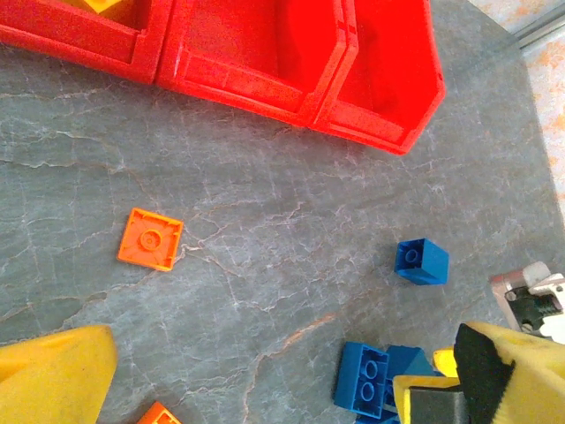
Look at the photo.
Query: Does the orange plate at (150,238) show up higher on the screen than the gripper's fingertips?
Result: Yes.
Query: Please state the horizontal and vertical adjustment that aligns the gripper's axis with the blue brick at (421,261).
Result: Right 0.128 meters; down 0.107 meters.
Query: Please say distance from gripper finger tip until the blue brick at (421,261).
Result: Roughly 0.261 meters.
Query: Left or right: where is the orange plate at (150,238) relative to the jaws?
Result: Left.
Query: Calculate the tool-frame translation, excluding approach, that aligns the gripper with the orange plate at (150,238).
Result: Left 0.083 meters; down 0.037 meters.
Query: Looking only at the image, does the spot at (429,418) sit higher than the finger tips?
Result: No.
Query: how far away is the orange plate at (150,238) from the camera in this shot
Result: Roughly 0.216 meters.
